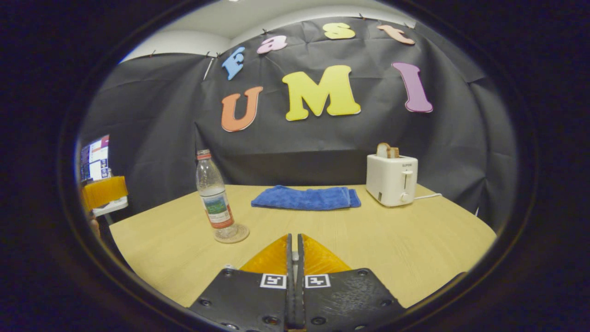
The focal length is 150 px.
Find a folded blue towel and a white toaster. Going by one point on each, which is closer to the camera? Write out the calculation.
Folded blue towel: at (306, 197), depth ≈ 55.2 cm
White toaster: at (392, 180), depth ≈ 37.8 cm
Compare the depths: 37.8 < 55.2
Closer: white toaster
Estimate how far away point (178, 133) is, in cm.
77.2
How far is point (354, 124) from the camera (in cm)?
56.9
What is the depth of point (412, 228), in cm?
26.7
